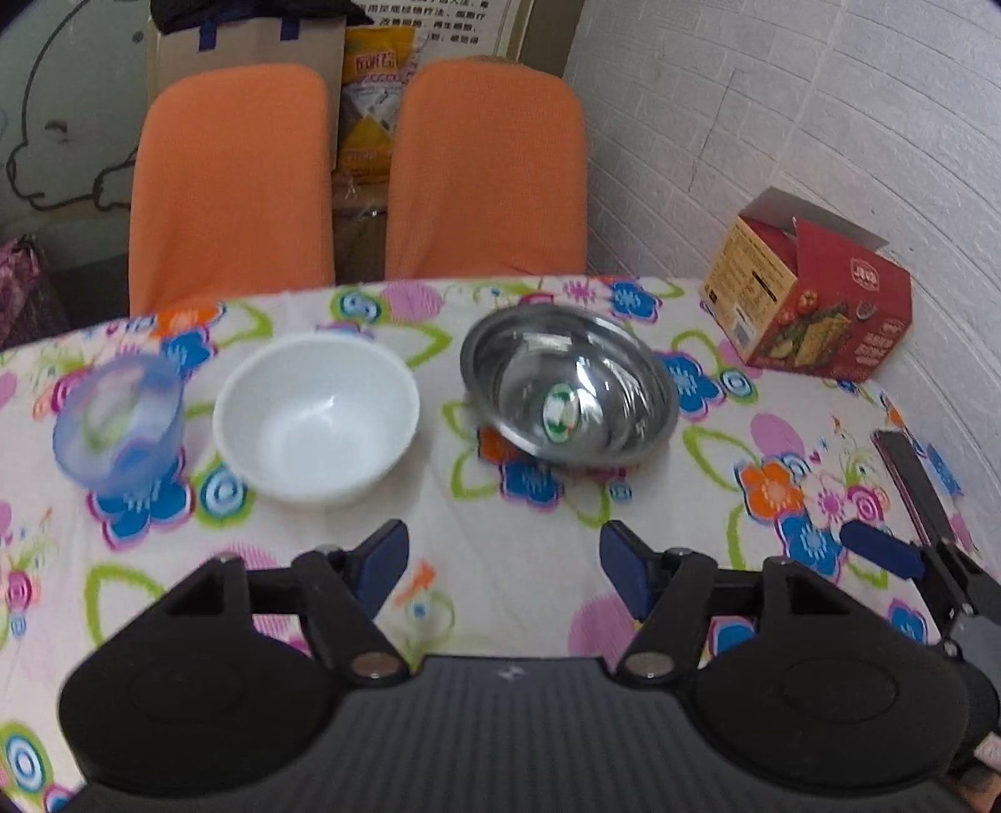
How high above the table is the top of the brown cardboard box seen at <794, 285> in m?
0.152 metres

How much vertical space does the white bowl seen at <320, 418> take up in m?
0.045 metres

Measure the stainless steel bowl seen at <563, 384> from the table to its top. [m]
0.044 metres

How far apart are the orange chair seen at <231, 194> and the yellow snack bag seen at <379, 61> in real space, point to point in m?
0.533 metres

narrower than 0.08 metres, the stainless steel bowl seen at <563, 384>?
no

